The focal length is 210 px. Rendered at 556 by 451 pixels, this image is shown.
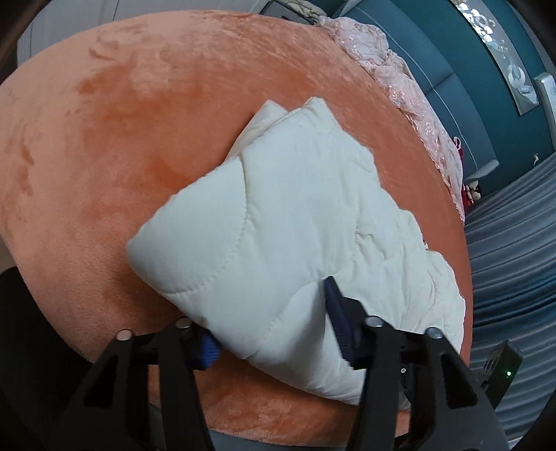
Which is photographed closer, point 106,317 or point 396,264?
point 106,317

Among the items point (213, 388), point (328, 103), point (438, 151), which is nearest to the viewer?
point (213, 388)

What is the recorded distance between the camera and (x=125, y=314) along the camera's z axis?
0.09 meters

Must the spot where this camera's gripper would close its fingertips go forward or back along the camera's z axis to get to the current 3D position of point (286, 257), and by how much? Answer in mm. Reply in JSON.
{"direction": "back", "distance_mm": 26}

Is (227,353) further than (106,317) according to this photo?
Yes

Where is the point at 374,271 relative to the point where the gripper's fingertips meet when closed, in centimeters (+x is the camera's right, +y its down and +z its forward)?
(7.9, 0.3, 2.9)

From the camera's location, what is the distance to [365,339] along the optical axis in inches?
2.74

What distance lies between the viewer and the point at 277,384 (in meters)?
0.14

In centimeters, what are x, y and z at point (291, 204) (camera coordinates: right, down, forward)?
(0.7, -1.1, 11.3)

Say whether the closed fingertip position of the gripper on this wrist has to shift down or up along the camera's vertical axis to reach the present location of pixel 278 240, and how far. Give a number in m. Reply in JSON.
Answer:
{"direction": "up", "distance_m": 0.027}

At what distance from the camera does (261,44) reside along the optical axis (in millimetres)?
318

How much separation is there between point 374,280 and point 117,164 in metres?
0.22

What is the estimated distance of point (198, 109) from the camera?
17.7 centimetres

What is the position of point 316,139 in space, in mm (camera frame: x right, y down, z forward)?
(29, -65, 152)

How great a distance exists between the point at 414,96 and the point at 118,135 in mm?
1504

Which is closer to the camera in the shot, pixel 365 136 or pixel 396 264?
pixel 396 264

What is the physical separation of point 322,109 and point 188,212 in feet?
0.55

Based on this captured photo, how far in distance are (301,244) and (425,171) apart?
0.91 metres

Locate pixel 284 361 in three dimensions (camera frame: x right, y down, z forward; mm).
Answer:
(3, 72, 97)

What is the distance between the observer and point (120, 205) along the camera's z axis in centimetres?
11.2

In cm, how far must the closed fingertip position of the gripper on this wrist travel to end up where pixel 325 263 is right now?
3.2

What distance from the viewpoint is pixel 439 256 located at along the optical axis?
0.30m

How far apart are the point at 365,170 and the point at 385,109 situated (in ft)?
2.48

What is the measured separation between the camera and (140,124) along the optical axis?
0.14m

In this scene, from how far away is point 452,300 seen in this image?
256mm

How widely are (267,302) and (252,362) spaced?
3.8cm

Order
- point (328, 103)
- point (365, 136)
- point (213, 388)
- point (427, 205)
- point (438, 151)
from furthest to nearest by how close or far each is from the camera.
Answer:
point (438, 151) > point (427, 205) > point (365, 136) > point (328, 103) > point (213, 388)
